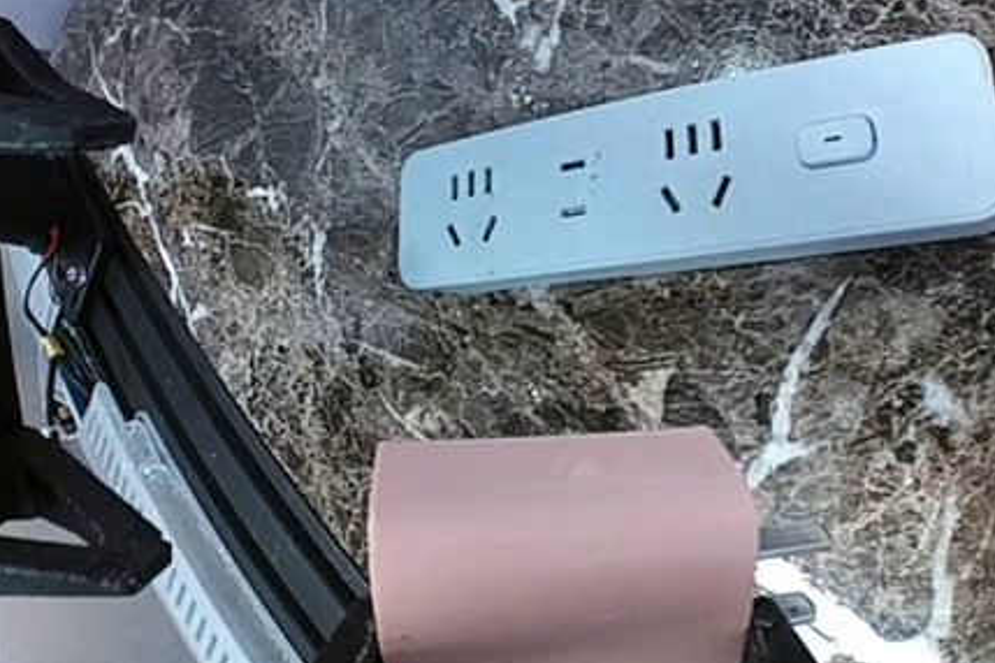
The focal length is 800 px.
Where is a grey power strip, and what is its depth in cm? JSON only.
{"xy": [877, 147], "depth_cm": 16.7}
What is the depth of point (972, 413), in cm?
17.0
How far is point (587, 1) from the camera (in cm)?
25.1
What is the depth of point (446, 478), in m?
0.086
